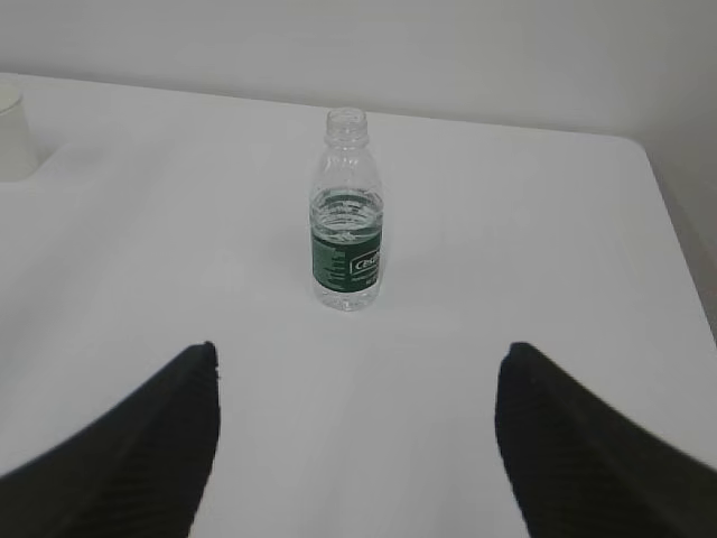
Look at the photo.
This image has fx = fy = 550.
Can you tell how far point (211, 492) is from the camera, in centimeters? 36.2 cm
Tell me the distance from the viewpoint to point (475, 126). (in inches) 28.8 in
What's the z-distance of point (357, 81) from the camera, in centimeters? 75.0 cm
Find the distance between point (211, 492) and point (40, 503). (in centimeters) 32.7 cm
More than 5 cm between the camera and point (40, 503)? yes
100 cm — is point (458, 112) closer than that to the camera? yes
